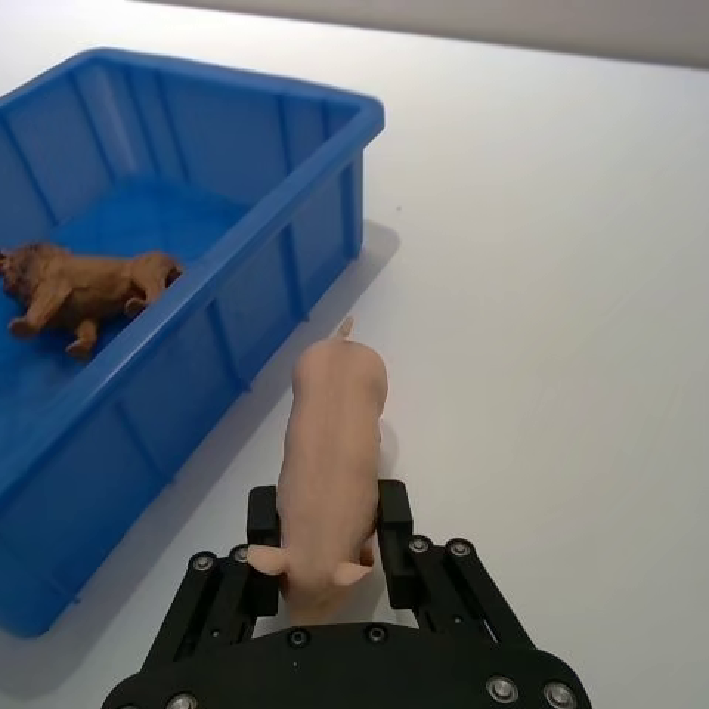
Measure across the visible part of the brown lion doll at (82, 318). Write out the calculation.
Actual span ≈ 4.7 cm
Opposite edges: (79, 358), (87, 255)
Span in pixels = √((87 - 79)² + (358 - 255)²) = 103 px
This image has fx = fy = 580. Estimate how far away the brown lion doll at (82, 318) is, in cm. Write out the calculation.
Depth = focal length · actual span / span in pixels = 580 · 4.7 / 103 = 26.5 cm
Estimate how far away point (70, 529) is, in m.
0.17
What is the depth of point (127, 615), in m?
0.18
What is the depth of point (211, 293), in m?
0.19
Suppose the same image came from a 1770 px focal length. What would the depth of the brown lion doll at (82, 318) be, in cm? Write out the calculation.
Depth = focal length · actual span / span in pixels = 1770 · 4.7 / 103 = 80.8 cm
